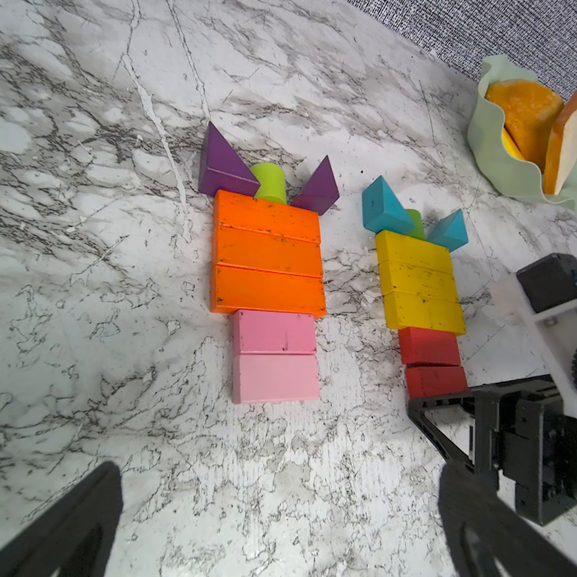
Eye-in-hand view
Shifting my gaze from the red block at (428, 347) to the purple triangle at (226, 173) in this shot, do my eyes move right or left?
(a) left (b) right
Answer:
(a) left
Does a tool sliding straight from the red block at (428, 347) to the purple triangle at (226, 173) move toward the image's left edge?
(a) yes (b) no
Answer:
(a) yes
